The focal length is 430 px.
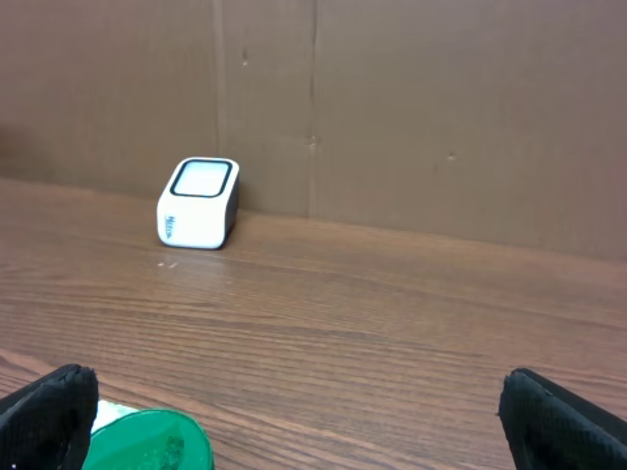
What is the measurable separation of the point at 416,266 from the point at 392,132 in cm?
18.5

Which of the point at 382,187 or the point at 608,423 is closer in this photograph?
the point at 608,423

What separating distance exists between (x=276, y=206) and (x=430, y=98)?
10.79 inches

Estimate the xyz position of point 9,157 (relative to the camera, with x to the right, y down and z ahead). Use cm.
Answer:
(-57.5, -14.7, 77.7)

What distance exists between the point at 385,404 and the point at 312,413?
2.27 inches

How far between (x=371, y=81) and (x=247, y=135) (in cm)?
19.7

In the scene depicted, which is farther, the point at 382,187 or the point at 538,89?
the point at 382,187

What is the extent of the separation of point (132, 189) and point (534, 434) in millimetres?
748

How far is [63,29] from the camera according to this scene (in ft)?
2.108

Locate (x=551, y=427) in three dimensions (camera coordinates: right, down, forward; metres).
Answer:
(0.043, 0.035, 0.077)

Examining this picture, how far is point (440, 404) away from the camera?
0.332 metres

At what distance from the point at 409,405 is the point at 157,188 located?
55.5 cm

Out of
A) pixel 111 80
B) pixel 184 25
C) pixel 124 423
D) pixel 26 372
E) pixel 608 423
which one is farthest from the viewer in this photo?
pixel 111 80

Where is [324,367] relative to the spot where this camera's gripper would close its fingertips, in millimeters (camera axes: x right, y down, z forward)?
(12, 79, 268)

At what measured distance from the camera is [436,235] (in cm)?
61.7

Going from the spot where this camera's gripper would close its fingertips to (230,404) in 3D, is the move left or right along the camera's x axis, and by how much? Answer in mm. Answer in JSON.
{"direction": "left", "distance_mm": 60}

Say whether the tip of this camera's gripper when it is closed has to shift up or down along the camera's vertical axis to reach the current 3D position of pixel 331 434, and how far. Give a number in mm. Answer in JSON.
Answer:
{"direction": "down", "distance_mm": 107}

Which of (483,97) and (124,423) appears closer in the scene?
(124,423)

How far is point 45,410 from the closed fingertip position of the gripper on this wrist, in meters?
0.050

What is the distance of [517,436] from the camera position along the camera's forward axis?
0.293 ft

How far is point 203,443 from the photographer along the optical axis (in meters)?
0.194

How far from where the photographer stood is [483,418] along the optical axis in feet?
1.052

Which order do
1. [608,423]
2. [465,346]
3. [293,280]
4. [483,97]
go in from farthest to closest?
[483,97]
[293,280]
[465,346]
[608,423]

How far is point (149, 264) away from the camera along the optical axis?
50.7 cm

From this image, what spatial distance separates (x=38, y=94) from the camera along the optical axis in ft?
2.308

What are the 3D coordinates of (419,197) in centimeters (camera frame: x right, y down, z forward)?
(15.0, -5.2, 60.2)

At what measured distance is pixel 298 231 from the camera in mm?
607
